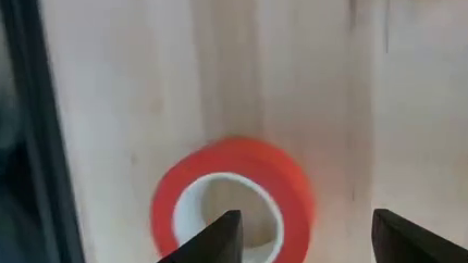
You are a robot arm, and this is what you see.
(1) How far forward must the end effector still travel before its fingertips come level with the red tape roll @ (298, 205)?
Solution: 1.9 centimetres
(2) Tell me the sideways distance I'd have to cover to line up with the red tape roll @ (298, 205).
Solution: left 0.4 centimetres
(3) side-to-side offset of the black frame rail @ (45, 138) from fingertips
Solution: left 11.9 centimetres
(4) How far should the end effector advance along its axis to be level with the black frame rail @ (45, 138)?
Solution: 6.0 centimetres
(5) For the tool to point directly at the black frame rail @ (45, 138), does it move up or down in the camera picture?
Solution: up
